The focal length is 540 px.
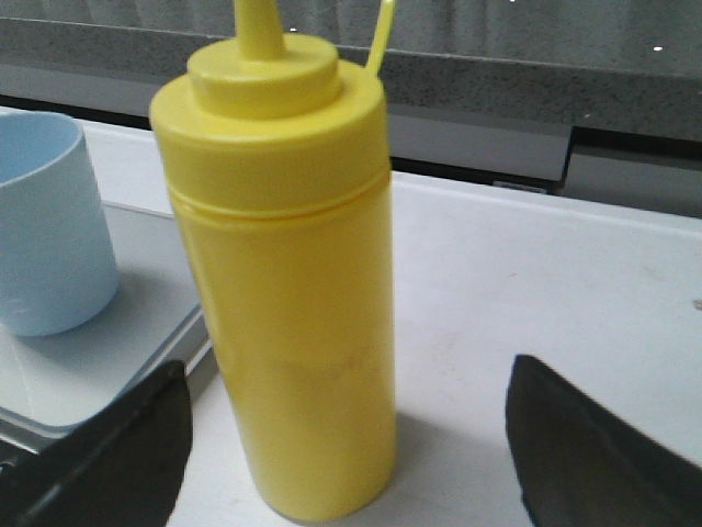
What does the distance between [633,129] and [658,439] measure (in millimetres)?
197

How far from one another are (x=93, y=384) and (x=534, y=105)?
30.5cm

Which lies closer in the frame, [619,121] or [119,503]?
[119,503]

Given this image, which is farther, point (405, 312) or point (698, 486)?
point (405, 312)

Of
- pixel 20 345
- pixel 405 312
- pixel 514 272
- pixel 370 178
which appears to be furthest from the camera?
pixel 514 272

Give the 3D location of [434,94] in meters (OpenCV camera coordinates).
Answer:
(0.062, -0.110, 0.384)

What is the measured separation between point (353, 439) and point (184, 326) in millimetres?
110

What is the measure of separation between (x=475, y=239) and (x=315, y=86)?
0.250 meters

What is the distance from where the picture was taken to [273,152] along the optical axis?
0.392 ft

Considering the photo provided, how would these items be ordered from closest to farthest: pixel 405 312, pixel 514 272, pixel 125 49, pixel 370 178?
pixel 370 178 → pixel 405 312 → pixel 514 272 → pixel 125 49

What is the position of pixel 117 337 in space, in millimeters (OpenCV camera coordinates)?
(-106, 40, 250)

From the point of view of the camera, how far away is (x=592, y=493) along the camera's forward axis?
3.17 inches

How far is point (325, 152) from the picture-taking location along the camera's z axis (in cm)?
12.4

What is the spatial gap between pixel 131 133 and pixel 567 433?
51.2 centimetres

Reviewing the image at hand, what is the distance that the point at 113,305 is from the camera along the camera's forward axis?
0.267 meters

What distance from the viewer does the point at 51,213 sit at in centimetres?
21.5

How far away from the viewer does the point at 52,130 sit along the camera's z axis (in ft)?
0.813

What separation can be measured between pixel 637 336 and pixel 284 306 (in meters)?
0.220

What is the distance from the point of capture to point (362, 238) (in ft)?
0.463

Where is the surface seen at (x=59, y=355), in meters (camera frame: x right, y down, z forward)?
(-0.129, 0.047, 0.244)

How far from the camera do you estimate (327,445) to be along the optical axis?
0.592 ft

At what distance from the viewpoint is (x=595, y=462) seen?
0.262 feet

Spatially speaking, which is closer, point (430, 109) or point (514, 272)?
point (514, 272)
